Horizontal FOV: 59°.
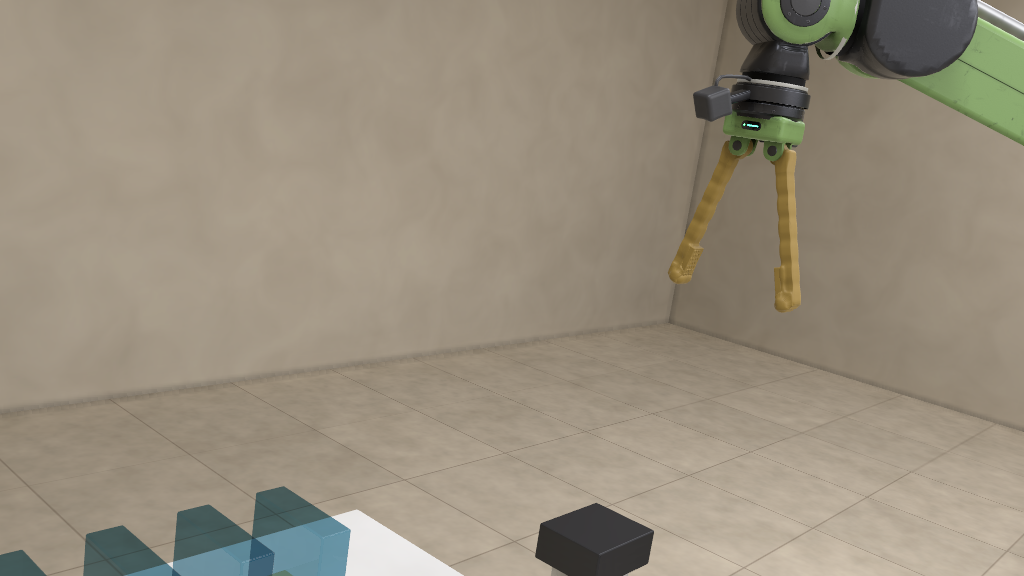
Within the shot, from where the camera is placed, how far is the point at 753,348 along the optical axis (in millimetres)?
6975

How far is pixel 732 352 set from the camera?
22.164ft

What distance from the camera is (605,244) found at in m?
6.557

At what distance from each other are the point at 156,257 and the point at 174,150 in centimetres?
48.0

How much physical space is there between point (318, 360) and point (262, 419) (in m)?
0.823

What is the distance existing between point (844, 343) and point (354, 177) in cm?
376.3

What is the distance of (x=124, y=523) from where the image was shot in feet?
9.813

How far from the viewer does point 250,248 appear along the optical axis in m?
4.393

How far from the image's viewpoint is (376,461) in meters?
3.796

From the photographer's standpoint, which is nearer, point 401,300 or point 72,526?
point 72,526

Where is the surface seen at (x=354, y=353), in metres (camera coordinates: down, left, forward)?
(0.361, 0.869, 5.039)

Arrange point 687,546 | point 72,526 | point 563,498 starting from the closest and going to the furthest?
point 72,526 < point 687,546 < point 563,498

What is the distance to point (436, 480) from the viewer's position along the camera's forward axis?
3696 mm

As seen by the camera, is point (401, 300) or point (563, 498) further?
point (401, 300)

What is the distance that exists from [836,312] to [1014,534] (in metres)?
2.654

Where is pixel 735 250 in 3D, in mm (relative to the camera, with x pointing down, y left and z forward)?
(-289, -1722, 7038)

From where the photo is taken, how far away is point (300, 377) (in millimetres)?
4721

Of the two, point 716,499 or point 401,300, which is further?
point 401,300

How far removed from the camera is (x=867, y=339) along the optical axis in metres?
6.393

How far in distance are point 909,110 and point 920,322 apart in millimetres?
1427

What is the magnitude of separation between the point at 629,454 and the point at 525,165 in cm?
214.4

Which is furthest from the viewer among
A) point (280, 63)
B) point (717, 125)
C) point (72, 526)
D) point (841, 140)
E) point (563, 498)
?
point (717, 125)

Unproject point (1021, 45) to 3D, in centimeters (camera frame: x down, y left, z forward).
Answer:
(-22.3, -46.8, 83.9)
